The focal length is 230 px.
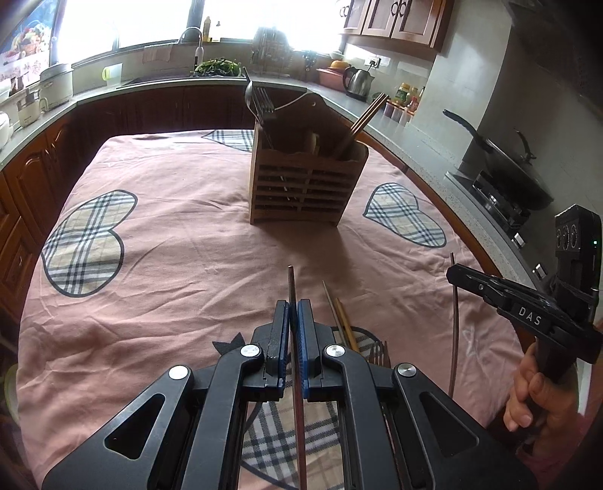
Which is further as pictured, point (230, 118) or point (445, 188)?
point (230, 118)

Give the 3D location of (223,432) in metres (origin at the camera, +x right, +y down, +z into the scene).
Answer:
(-0.016, 0.044, 0.041)

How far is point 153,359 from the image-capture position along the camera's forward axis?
0.175 metres

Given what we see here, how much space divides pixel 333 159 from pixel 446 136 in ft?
2.679

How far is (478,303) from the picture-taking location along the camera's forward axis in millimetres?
298

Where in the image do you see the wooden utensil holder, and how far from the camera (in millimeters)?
[302, 189], 309 millimeters

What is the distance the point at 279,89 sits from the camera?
3.713ft

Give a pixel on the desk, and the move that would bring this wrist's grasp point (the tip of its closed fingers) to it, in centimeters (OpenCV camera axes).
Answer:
(170, 245), offset (-15.3, -3.7, 14.0)

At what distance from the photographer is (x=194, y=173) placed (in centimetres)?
39.2

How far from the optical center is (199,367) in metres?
0.184

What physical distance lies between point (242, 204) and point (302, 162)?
127mm

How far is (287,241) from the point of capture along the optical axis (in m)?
0.321

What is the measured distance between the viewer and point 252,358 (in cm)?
7.3

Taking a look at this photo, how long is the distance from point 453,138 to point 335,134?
2.496 feet

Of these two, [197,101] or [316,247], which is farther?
[197,101]

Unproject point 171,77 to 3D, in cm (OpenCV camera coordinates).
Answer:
(-75.7, -108.3, 104.7)

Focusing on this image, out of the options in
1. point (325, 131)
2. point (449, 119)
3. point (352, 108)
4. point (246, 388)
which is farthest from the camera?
point (352, 108)

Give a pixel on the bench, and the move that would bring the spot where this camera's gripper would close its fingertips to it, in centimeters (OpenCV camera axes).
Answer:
(158, 264), offset (-15.8, -1.4, 11.9)

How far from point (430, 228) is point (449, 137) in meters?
0.622

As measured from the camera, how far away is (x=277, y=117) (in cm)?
27.9
